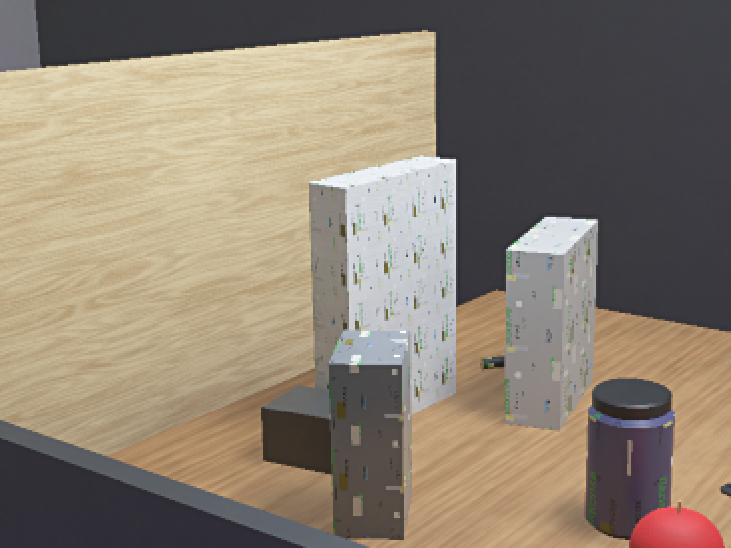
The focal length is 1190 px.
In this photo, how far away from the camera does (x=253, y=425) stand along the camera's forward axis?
1319 millimetres

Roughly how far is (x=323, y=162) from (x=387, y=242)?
415 mm

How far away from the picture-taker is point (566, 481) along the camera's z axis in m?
1.157

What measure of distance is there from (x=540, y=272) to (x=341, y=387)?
31.5cm

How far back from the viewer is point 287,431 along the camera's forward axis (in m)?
1.200

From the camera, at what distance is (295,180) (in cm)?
159.9

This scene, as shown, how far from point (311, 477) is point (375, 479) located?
15.9 cm

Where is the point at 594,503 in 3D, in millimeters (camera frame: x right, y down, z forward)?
(202, 202, 1044)

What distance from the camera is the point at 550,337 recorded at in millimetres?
1254

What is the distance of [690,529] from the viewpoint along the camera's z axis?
91.4cm

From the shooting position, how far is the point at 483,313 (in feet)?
5.578

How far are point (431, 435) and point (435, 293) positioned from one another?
16.1 centimetres

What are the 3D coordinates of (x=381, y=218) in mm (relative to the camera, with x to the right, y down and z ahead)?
(17, -57, 1236)

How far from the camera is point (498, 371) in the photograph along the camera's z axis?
1465 millimetres

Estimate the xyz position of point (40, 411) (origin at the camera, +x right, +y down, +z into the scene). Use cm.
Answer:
(-35.2, 15.0, 132.6)

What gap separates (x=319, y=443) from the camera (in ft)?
3.885
